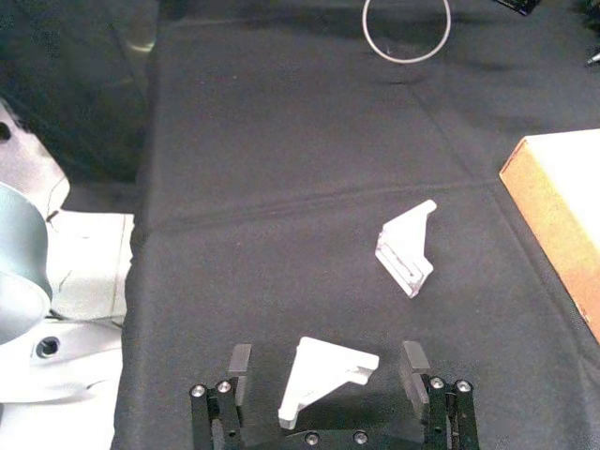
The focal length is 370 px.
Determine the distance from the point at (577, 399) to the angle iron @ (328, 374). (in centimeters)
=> 14.8
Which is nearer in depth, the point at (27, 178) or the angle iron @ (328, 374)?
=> angle iron @ (328, 374)
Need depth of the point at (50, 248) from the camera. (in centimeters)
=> 110.2
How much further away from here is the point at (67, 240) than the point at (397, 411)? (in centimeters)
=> 91.5
